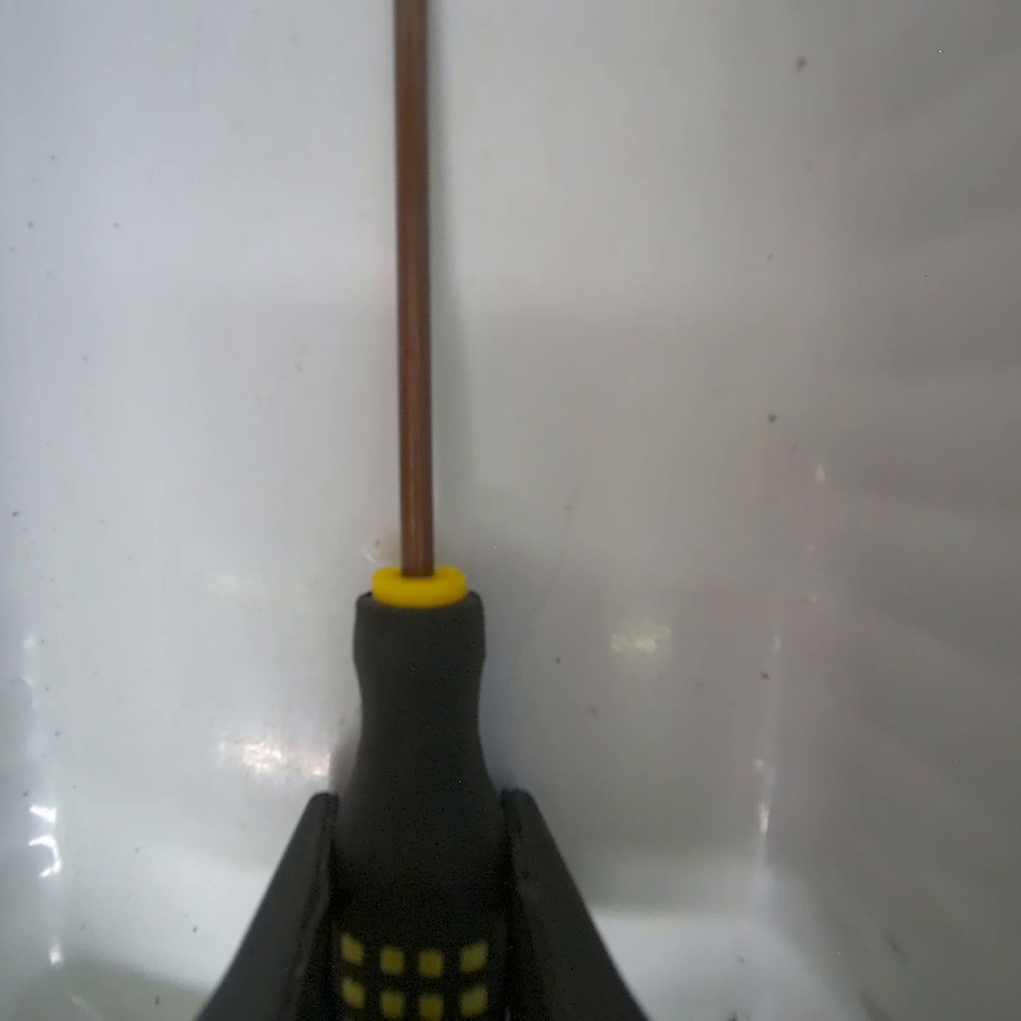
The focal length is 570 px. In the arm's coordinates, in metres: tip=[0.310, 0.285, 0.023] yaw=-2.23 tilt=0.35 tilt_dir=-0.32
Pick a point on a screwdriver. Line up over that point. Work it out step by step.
Screwdriver: at (413, 698)
Going straight down, the gripper lands at: (432, 823)
Offset right in the image ≈ -0.002 m
Offset up in the image ≈ 0.025 m
Image right, in the arm's axes = (cos(yaw), sin(yaw)) = (cos(-2.23), sin(-2.23)) = (-0.612, -0.790)
Image up, in the arm's axes = (-sin(yaw), cos(yaw)) = (0.790, -0.612)
Move = offset right × image right + offset up × image up = -0.002 × (-0.612, -0.790) + 0.025 × (0.790, -0.612) = (0.021, -0.014) m
Goal = tip + move = (0.310, 0.285) + (0.021, -0.014) = (0.331, 0.271) m
Length of the move = √(0.021² + (-0.014)²) = 0.025 m
Lined up before moving (within 0.02 m)? 0.025 ≥ 0.02, so no
